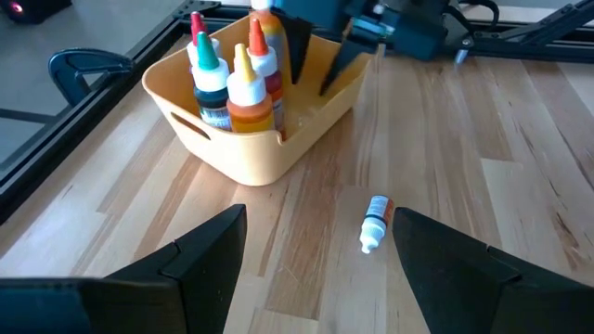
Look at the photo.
<question>Is the orange bowl at pixel (251, 159) beyond where the jaws end up after a 9 centimetres advance along their pointing direction?
[1] Yes
[2] No</question>
<answer>[1]</answer>
<question>In the left-right direction, how far is the orange bowl at pixel (251, 159) from the fingers?
[1] left 4.8 centimetres
[2] right 4.8 centimetres</question>
<answer>[1]</answer>
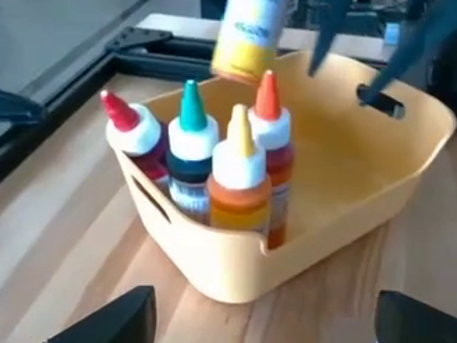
<question>Is the yellow food coloring bottle at pixel (248, 23) beyond where the jaws end up after a 10 centimetres advance along their pointing direction?
[1] No
[2] Yes</question>
<answer>[2]</answer>
<question>In the left-right direction, how far is the yellow food coloring bottle at pixel (248, 23) from the fingers? Report lengths in centimetres.</question>
<answer>left 0.3 centimetres</answer>
